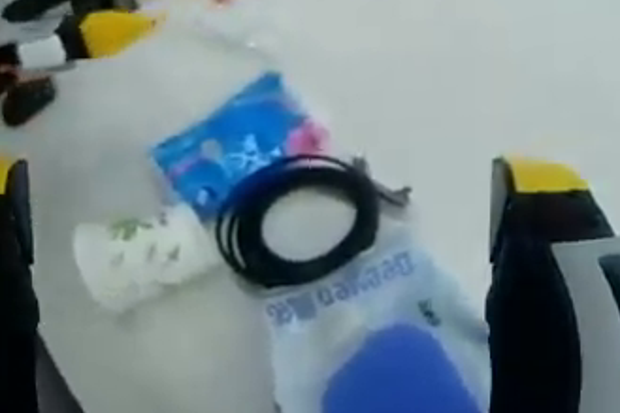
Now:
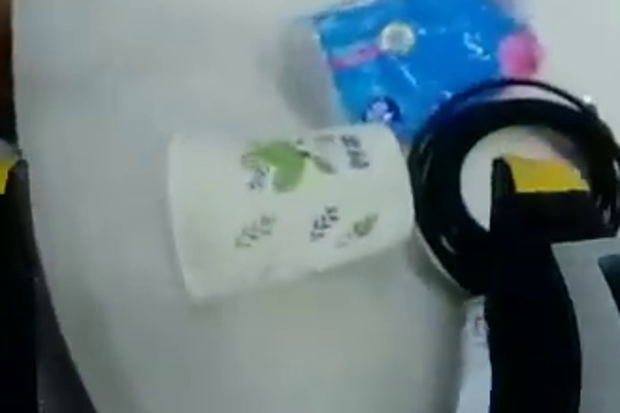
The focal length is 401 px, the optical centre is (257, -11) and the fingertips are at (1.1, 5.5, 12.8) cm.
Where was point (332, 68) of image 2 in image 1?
[168, 176]
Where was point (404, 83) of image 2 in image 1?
[219, 174]
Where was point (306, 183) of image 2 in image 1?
[138, 235]
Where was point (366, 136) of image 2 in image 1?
[170, 211]
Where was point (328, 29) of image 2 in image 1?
[162, 154]
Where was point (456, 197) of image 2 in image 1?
[254, 236]
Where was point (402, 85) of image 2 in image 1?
[217, 176]
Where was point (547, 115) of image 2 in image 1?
[314, 176]
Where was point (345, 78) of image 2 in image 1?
[179, 180]
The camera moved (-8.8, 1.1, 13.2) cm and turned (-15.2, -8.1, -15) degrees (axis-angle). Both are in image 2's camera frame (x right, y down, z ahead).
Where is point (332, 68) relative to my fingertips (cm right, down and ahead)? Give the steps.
In image 1: (168, 176)
Lens distortion: too large to triangulate
Estimated depth ≈ 18.8 cm
Right of the camera = (x - centre x) · depth / focal length = (332 - 257) · 18.8 / 401 = 3.5 cm
Down from the camera = (y - centre y) · depth / focal length = (68 - (-11)) · 18.8 / 401 = 3.7 cm
From the fingertips = (right, down, depth) - fingertips = (3.5, 3.7, 18.8) - (1.1, 5.5, 12.8) = (2.4, -1.8, 6.0) cm
If I closed now, would that point be between the fingertips? no
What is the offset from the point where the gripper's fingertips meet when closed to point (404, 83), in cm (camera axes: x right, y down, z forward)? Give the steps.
In image 1: (219, 174)
Lens distortion: too large to triangulate
Estimated depth ≈ 18.5 cm
Right of the camera ≈ 7.3 cm
Down from the camera ≈ 4.7 cm
From the fingertips = (right, down, depth) - fingertips = (7.3, 4.7, 18.5) - (1.1, 5.5, 12.8) = (6.2, -0.8, 5.7) cm
If I closed now, would that point be between the fingertips? no
